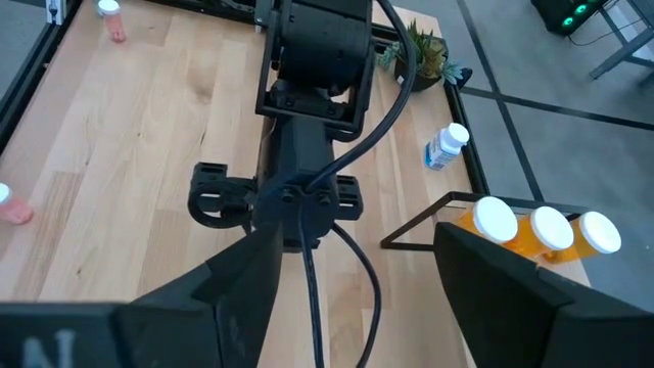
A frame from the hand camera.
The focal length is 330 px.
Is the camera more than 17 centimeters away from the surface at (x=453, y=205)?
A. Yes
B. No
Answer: A.
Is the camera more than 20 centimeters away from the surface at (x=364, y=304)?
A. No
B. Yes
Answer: B.
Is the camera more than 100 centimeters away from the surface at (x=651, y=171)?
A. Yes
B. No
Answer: A.
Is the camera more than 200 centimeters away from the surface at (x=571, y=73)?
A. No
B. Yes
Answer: B.
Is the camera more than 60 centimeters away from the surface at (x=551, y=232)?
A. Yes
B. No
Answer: B.
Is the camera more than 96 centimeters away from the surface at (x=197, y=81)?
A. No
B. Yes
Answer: A.
